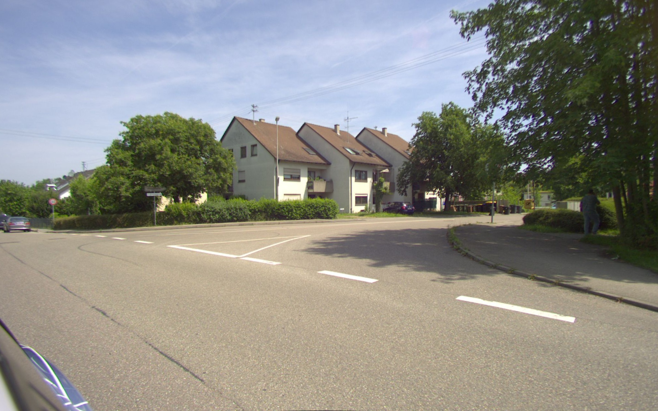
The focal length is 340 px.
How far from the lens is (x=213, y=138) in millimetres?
29999

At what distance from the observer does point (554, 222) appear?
14993mm

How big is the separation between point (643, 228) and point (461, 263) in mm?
6463

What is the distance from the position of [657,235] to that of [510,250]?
405 centimetres

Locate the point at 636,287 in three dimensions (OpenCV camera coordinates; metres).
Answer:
(5.42, 1.40, 5.92)

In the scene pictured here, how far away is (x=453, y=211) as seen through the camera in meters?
43.7

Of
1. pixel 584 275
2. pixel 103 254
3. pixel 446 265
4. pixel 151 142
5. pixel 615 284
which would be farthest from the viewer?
pixel 151 142

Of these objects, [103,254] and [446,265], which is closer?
[446,265]

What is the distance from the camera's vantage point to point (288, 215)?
2842 cm

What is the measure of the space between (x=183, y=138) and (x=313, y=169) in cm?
1546

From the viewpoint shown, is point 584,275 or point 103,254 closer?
point 584,275

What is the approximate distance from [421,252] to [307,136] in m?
35.1

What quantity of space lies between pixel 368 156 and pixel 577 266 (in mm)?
37557

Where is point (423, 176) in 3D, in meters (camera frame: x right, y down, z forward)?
(11.30, -3.03, 38.77)

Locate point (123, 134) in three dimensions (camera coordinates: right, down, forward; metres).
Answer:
(-16.11, -5.48, 27.54)

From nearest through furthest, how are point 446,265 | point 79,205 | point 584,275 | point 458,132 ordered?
point 584,275 < point 446,265 < point 458,132 < point 79,205

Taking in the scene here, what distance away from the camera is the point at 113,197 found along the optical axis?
2554 cm

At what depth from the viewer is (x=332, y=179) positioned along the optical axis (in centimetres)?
4057

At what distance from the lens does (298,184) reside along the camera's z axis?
37.9 meters

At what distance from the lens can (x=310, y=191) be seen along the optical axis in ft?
126

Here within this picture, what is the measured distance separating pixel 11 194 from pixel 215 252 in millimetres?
80333

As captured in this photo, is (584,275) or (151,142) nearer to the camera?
(584,275)

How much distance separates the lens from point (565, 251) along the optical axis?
32.8 ft
